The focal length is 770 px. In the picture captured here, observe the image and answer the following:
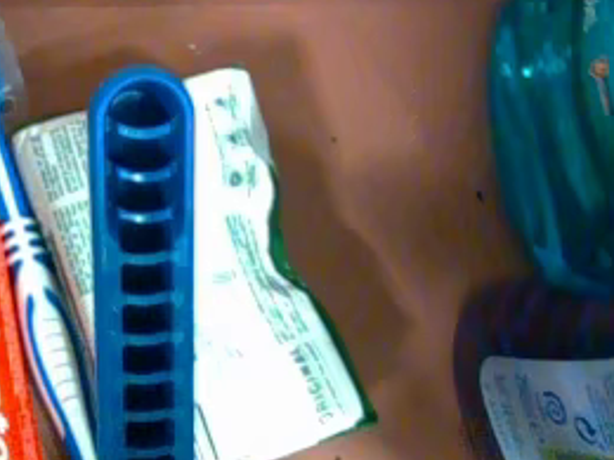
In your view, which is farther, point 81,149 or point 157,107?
point 81,149

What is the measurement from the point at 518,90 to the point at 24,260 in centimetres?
12.7

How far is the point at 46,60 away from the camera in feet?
0.622

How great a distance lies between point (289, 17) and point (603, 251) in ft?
0.318

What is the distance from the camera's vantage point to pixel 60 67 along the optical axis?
19.0 cm

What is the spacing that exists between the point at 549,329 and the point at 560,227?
0.031m

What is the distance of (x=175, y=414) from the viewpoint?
0.267ft

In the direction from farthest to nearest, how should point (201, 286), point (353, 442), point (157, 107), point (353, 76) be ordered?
point (353, 76), point (353, 442), point (201, 286), point (157, 107)

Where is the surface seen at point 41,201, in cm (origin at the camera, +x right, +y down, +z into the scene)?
(-5.6, -0.6, 15.7)

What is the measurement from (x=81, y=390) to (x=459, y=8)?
5.77 inches

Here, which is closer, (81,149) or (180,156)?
(180,156)

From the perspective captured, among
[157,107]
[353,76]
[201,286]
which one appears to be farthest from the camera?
[353,76]

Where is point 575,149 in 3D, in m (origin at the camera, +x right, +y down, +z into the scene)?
(0.058, -0.018, 0.187)

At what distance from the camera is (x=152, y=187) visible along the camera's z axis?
3.04 inches

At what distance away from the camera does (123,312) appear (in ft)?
0.261

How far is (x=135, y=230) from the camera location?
0.078 meters

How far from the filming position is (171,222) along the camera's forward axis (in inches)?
3.08

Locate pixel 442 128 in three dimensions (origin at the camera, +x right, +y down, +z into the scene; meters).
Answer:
(0.035, -0.027, 0.218)

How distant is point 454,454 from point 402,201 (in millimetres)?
66

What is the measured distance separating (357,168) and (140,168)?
13.4 cm

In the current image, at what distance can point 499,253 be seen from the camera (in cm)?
21.5

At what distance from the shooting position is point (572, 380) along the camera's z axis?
15.6 cm

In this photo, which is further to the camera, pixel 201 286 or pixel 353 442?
pixel 353 442
